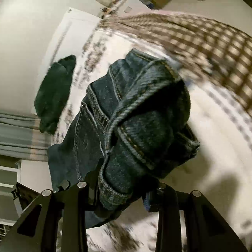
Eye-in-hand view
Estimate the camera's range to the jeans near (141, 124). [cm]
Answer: Approximately 6.3 centimeters.
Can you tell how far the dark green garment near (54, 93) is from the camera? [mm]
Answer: Approximately 1038 millimeters.
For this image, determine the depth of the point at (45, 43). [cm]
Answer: Approximately 102.2 centimeters.
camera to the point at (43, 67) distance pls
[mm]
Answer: Approximately 1232 millimeters.
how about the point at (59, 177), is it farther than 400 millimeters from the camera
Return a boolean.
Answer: False
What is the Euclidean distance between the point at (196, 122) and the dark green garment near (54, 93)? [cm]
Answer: Approximately 125.8 centimeters.
